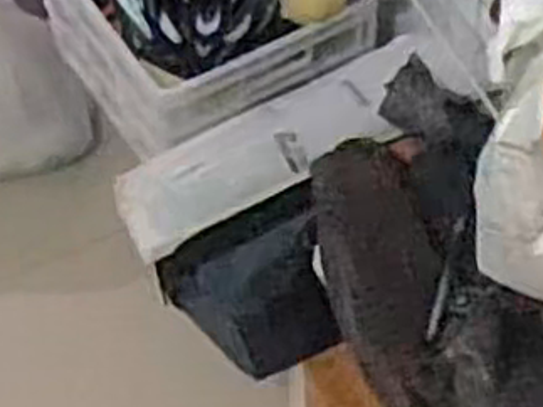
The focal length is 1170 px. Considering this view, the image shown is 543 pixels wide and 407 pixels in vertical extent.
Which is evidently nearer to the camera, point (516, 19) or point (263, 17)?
point (516, 19)

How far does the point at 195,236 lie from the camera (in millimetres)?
1290

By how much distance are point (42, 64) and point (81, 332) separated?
42.5 cm

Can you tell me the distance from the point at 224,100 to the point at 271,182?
160 millimetres

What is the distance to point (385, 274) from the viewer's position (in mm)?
1004

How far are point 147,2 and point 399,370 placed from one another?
573mm

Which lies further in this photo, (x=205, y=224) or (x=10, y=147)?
(x=10, y=147)

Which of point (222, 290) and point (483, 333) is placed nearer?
point (483, 333)

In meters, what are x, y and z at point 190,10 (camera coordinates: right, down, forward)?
(-0.091, -0.219, 1.336)

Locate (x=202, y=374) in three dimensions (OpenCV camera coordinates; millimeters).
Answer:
(-107, 266, 1842)

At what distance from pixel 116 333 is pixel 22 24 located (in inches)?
20.11

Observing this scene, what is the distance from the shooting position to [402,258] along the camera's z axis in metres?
1.02

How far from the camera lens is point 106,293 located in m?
1.87

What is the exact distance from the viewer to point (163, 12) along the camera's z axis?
1.33 m

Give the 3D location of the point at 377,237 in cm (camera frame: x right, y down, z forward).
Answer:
(9.3, 3.0, 102.0)

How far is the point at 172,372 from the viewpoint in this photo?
6.045ft

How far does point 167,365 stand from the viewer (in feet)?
6.04

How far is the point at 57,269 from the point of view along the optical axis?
1866mm

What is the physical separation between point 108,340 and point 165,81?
60.2 centimetres

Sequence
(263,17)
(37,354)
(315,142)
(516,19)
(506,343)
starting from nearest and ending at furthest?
(516,19) < (506,343) < (315,142) < (263,17) < (37,354)

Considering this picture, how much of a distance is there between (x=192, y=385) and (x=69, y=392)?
0.610ft

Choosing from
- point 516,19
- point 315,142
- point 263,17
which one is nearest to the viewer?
point 516,19

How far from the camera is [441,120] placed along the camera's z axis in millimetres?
1182
